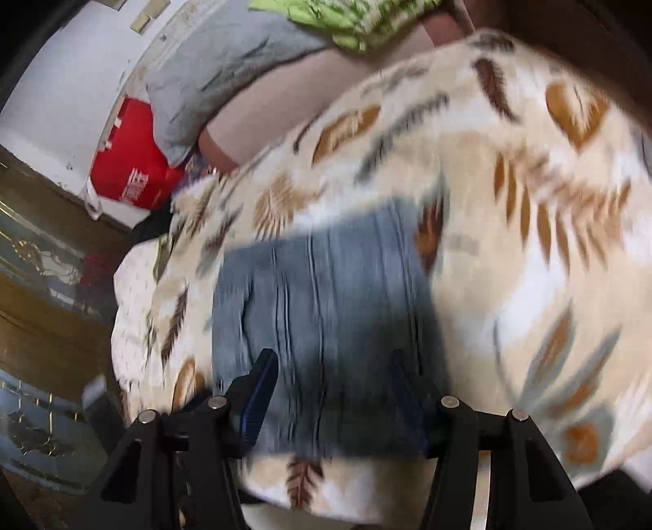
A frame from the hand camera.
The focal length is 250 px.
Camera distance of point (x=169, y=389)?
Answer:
Somewhere near 36.2 centimetres.
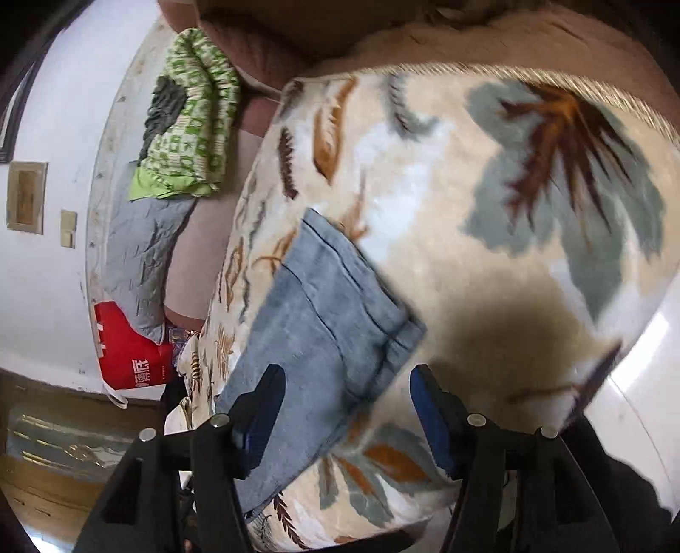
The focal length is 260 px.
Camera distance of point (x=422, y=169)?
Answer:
Somewhere near 16.0 centimetres.
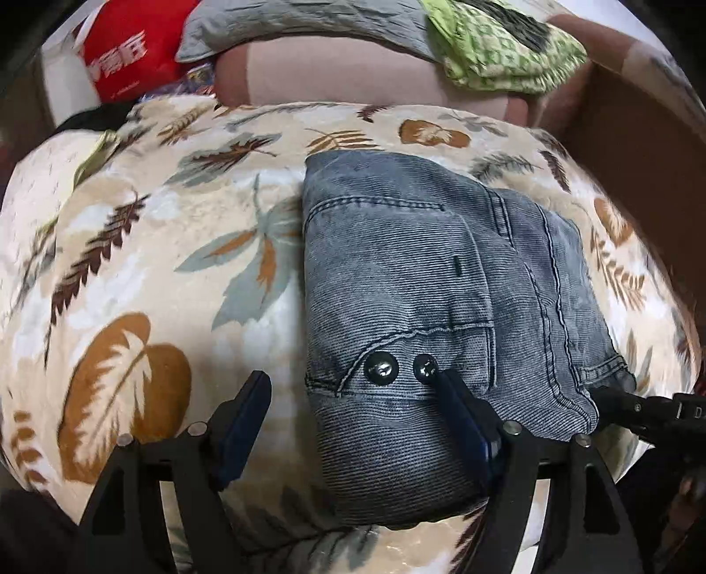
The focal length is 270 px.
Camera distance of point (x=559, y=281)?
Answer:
Somewhere near 14.6 centimetres.
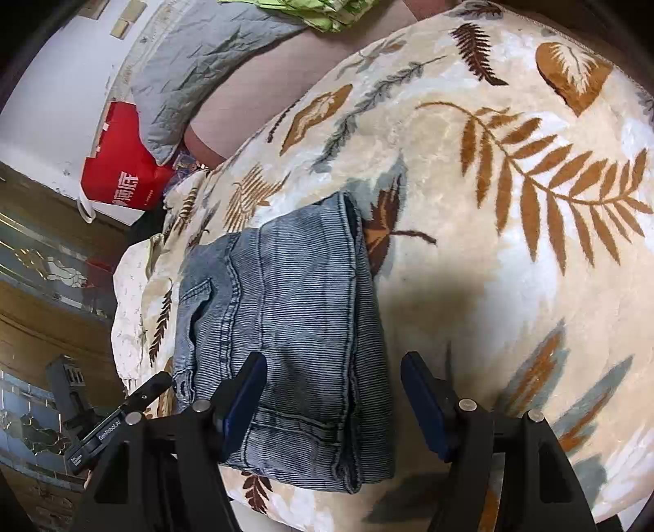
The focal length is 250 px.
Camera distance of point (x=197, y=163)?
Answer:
Somewhere near 63.6 centimetres.
